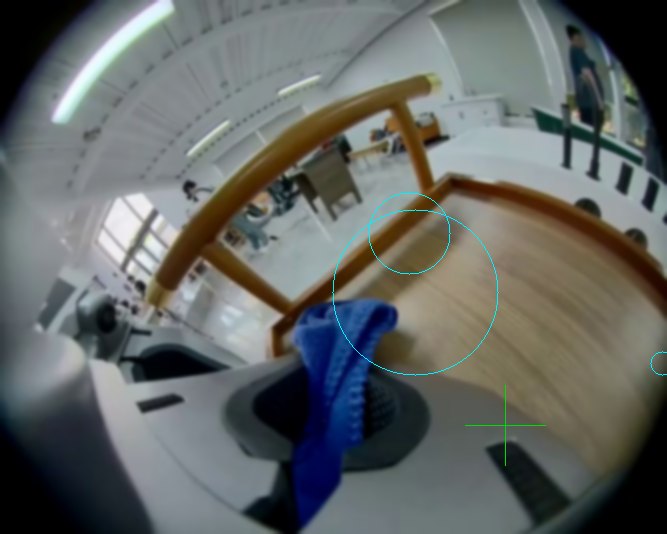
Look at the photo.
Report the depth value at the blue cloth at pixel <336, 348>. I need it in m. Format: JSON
{"value_m": 0.078}
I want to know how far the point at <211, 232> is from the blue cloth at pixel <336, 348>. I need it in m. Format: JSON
{"value_m": 0.129}
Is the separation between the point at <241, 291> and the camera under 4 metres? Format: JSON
{"value": true}
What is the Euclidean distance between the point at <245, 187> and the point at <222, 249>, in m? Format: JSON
{"value_m": 0.057}
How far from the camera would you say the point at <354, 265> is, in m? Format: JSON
{"value_m": 0.159}
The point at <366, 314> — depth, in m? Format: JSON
{"value_m": 0.083}
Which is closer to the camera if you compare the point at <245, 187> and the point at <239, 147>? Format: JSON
{"value": "point at <245, 187>"}
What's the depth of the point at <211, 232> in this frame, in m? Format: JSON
{"value_m": 0.109}
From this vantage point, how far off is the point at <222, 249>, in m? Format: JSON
{"value_m": 0.123}
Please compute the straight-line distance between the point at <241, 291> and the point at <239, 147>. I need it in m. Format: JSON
{"value_m": 4.425}
